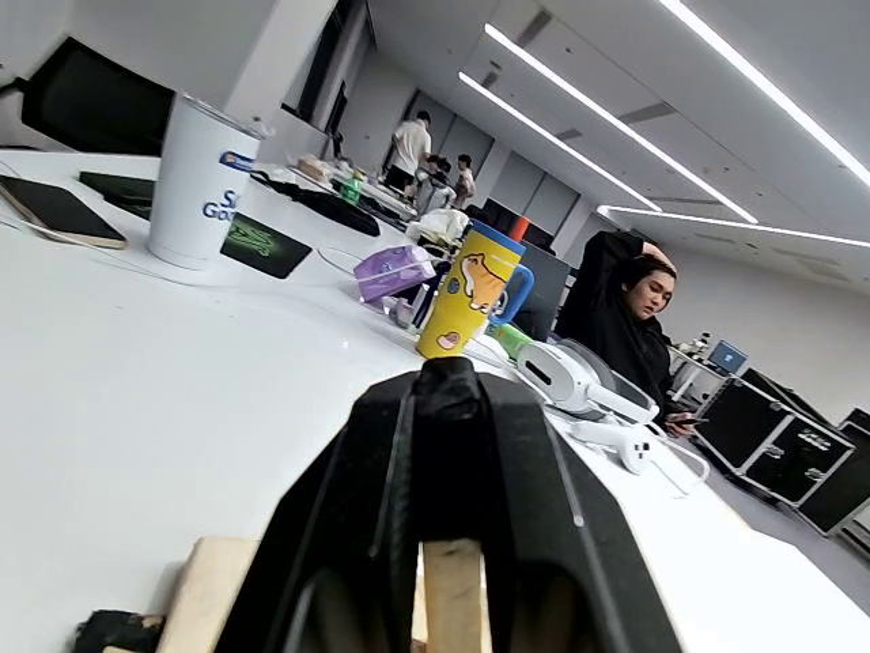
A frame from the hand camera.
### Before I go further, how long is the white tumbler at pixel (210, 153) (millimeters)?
167 mm

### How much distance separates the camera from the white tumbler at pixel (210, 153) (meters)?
0.423 m

